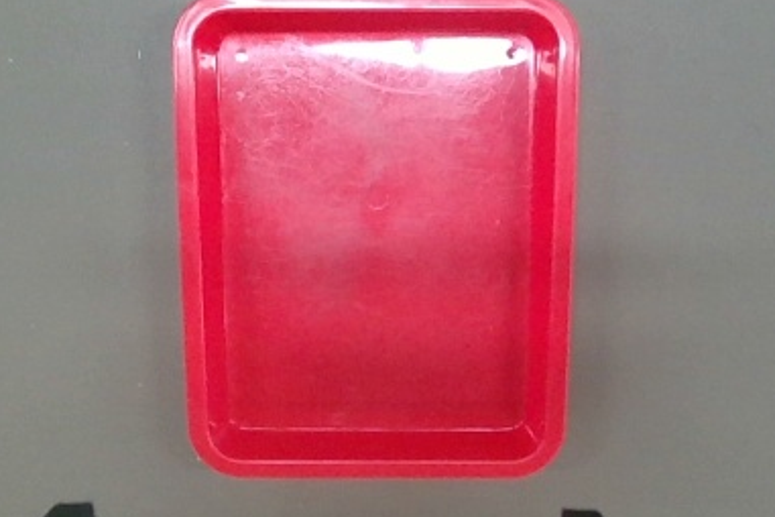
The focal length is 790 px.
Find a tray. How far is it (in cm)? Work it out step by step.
Location: (379, 139)
Edge pixels: (182, 233), (570, 233)
Apparent size = 570 − 182 = 388 px
Real size ≈ 26.1 cm
Distance from the camera = focal length × real size / apparent size = 790 × 26.1 / 388 = 53.1 cm
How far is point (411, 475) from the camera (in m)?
0.556
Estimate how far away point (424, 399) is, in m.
0.577
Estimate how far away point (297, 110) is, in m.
0.545
